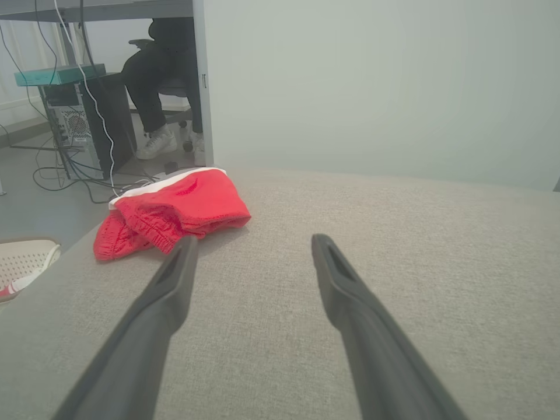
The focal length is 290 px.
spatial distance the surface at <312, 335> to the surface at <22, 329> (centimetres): 24
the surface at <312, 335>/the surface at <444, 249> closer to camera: surface at <312, 335>
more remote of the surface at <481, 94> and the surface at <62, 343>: surface at <481, 94>
